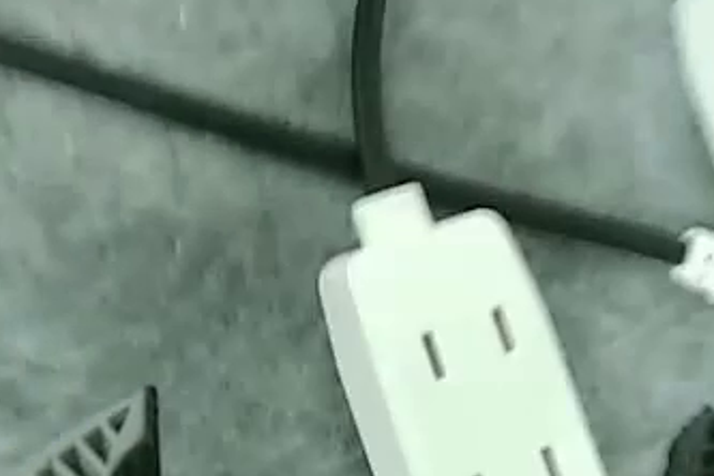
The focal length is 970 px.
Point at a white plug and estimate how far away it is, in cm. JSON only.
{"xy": [455, 378], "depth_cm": 14.1}
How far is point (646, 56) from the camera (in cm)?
17.3
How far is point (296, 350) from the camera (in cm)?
15.8
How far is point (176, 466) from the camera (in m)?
0.154
